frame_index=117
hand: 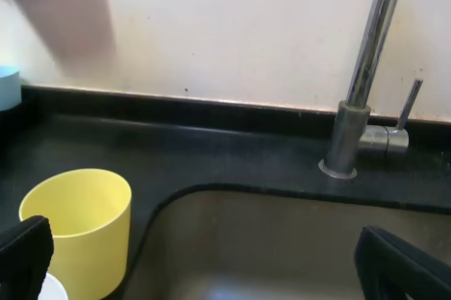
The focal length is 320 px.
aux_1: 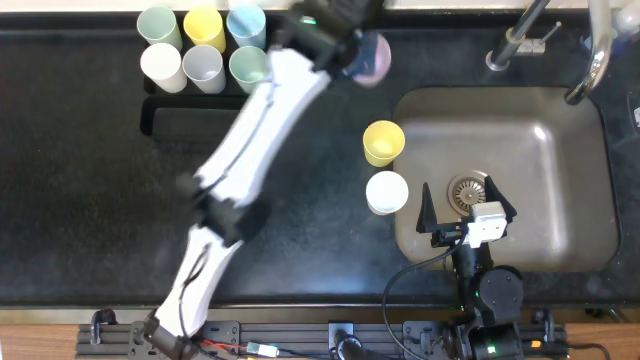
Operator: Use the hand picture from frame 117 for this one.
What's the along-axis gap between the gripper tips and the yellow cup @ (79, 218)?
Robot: about 12.2 cm
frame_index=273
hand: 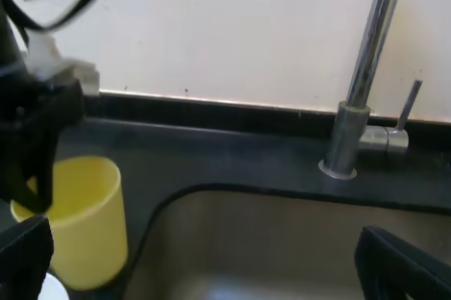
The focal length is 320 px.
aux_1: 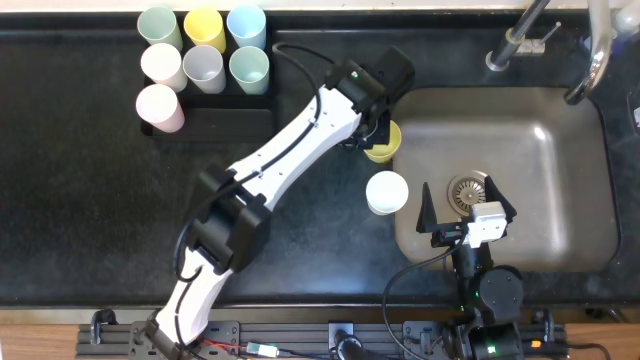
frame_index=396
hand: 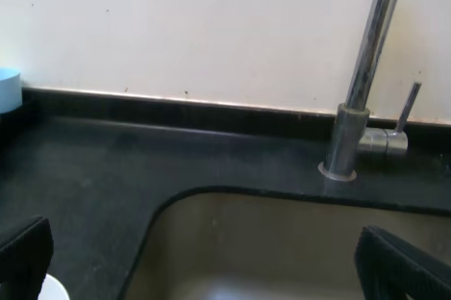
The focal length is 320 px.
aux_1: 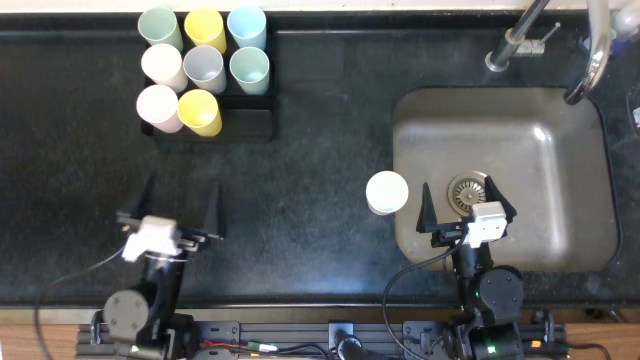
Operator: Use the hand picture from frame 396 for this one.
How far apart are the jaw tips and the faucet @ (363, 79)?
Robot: about 31.5 cm
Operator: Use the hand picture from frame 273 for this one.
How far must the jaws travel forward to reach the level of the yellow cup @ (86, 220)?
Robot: about 7.9 cm
